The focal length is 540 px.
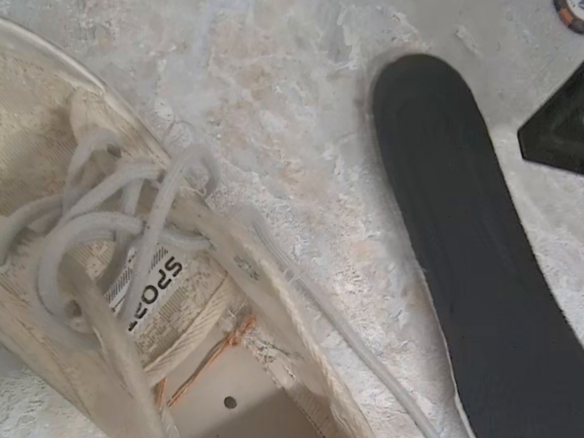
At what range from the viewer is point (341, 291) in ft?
0.832

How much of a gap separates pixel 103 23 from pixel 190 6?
0.135ft

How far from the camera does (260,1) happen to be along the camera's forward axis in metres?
0.282

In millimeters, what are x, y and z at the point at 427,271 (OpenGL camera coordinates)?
(66, -27, -271)

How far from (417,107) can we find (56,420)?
0.221 m

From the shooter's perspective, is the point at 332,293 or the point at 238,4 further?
the point at 238,4

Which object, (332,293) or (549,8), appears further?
(549,8)

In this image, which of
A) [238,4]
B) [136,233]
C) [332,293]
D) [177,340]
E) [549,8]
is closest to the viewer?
[136,233]

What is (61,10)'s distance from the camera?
250mm

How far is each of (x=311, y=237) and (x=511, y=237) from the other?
11.1 centimetres

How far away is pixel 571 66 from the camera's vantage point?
1.101 feet

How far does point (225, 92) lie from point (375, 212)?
0.294 feet

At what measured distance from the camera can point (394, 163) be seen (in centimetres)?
28.0

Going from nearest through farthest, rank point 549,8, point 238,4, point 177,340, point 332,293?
point 177,340 → point 332,293 → point 238,4 → point 549,8

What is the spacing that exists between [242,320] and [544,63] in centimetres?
23.6

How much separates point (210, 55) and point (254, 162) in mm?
51

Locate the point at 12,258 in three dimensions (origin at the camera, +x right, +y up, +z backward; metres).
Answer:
(-0.088, -0.012, -0.166)

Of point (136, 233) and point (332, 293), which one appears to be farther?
point (332, 293)

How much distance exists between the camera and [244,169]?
0.256 metres

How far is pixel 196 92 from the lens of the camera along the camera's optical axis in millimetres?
259

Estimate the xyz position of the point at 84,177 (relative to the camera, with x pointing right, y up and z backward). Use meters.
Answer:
(-0.067, 0.011, -0.173)

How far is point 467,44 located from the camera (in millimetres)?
316

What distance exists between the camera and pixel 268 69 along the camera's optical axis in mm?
274
